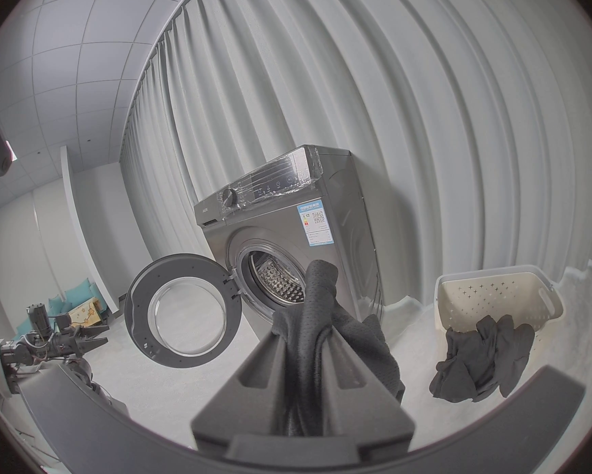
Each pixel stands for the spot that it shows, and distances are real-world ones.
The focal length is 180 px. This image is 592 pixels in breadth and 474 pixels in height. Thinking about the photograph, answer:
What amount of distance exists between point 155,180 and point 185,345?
2130mm

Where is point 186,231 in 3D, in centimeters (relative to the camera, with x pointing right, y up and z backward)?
(-117.5, 5.5, -172.3)

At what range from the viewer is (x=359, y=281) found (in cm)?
52.2

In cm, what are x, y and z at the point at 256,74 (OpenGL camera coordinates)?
(-23.0, 92.9, -76.4)

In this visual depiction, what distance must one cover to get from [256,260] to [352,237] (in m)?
0.458

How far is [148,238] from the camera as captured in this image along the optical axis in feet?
9.556

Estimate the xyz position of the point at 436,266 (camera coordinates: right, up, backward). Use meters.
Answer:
(0.670, -0.149, -0.702)

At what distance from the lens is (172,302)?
54.7cm

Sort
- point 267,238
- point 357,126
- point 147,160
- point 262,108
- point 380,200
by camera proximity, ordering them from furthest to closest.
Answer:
point 147,160, point 262,108, point 380,200, point 357,126, point 267,238

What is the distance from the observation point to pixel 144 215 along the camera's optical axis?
2572 mm

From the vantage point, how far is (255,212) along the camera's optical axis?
1.671 feet

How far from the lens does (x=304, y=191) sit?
403mm

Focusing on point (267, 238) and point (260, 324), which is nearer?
point (267, 238)

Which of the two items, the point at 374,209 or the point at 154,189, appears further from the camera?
the point at 154,189

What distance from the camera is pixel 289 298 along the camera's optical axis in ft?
2.527

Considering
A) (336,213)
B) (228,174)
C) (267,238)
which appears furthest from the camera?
(228,174)

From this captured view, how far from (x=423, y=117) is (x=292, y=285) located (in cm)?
95.2

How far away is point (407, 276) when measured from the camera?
0.834 metres

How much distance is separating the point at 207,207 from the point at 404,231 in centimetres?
86.3

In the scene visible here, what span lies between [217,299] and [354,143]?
33.49 inches

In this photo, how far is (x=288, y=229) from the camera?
0.476 meters

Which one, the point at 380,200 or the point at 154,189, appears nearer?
the point at 380,200

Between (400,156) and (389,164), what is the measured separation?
0.072 metres
